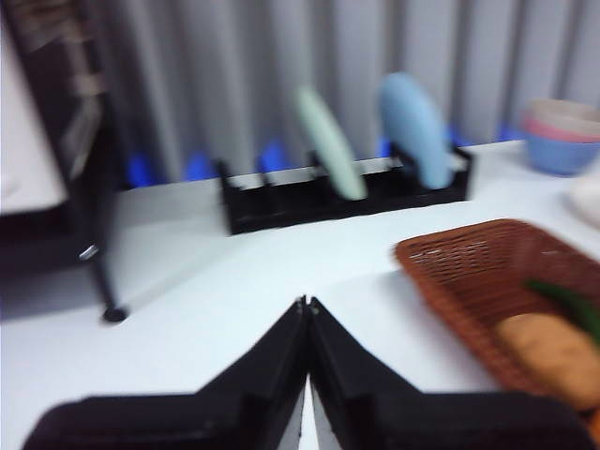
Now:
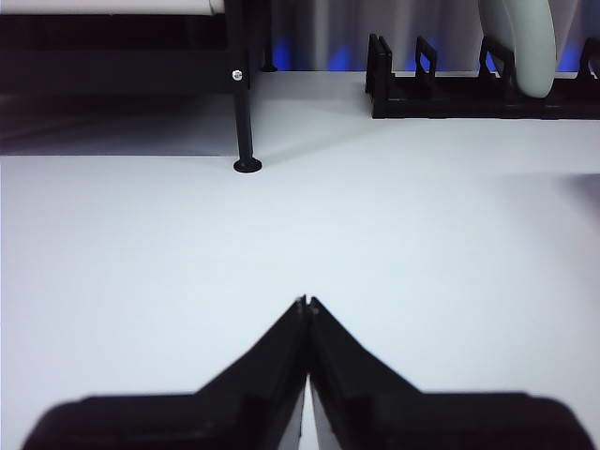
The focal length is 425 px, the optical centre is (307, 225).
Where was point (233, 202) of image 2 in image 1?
[103, 361]
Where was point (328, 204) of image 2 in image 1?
[193, 345]
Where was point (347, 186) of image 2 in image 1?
[208, 319]
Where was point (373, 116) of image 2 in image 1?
[230, 233]
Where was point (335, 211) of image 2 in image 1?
[199, 351]
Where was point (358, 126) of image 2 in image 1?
[217, 244]
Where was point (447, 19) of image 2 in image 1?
[282, 127]
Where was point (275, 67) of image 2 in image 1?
[133, 184]
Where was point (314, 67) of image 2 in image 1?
[172, 180]
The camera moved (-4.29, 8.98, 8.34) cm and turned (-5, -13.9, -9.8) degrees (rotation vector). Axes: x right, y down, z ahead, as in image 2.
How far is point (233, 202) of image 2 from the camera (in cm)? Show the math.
Same point in image 1: (103, 361)
Lens distortion: small
Without the rotation = (103, 361) rotated by (5, 13.9, 9.8) degrees = (206, 287)
Parallax in y = 287 − 202 = 85 px
Pixels from centre = 287 − 225 = 62 px
Depth = (focal length × move down − pixels from centre × move ahead) / parallax = (425 × 8.98 − 62 × 8.34) / 85 = (3816.5 − 517.08) / 85 = 3299.42 / 85 = 38.8 cm
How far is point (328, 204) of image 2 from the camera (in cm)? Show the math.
Same point in image 1: (193, 345)
Lens distortion: small
Without the rotation = (193, 345) rotated by (5, 13.9, 9.8) degrees = (285, 291)
Parallax in y = 291 − 204 = 87 px
Pixels from centre = 291 − 225 = 66 px
Depth = (focal length × move down − pixels from centre × move ahead) / parallax = (425 × 8.98 − 66 × 8.34) / 87 = (3816.5 − 550.44) / 87 = 3266.06 / 87 = 37.5 cm
